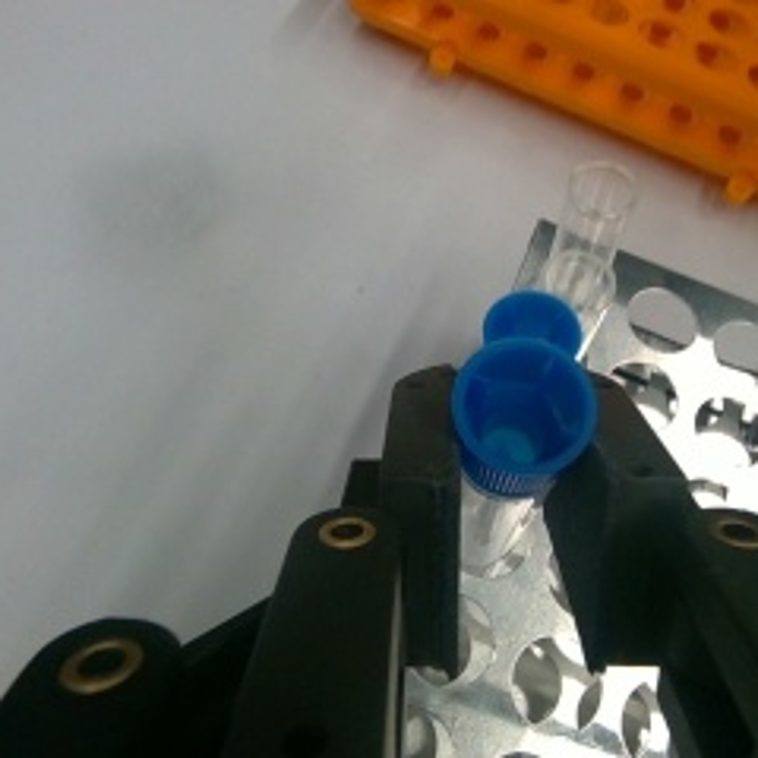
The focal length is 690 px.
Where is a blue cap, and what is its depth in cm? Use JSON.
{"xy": [529, 314], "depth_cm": 9.4}
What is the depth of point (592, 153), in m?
0.296
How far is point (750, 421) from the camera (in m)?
0.169
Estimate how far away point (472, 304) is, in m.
0.259
